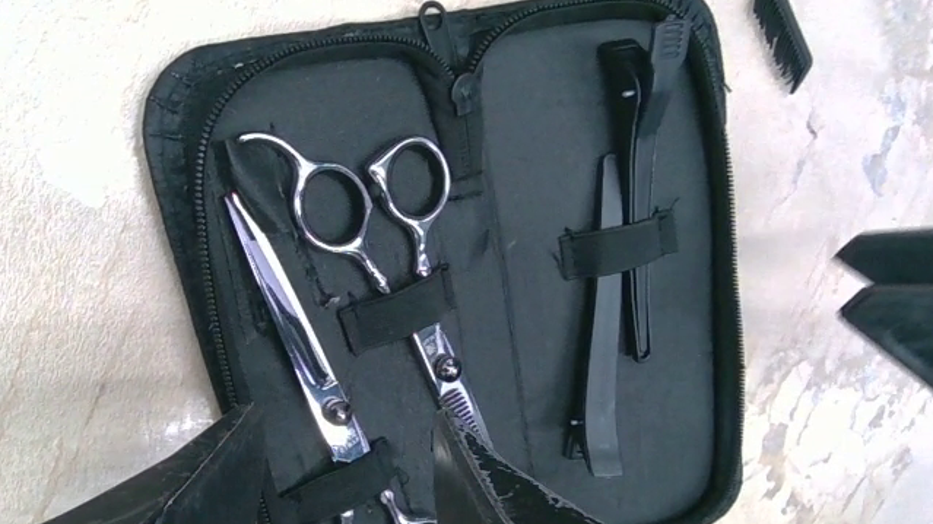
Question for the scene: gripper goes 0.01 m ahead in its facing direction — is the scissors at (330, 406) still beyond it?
yes
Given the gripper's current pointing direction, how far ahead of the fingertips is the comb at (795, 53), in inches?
8.2 in
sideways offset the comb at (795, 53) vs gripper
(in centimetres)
right by 20.5 cm
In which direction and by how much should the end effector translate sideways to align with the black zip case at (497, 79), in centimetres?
right by 4.7 cm
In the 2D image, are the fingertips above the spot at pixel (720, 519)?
yes
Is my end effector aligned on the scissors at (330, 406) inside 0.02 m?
no
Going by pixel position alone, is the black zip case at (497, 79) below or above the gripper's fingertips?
above
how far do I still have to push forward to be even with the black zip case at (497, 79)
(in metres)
0.115 m
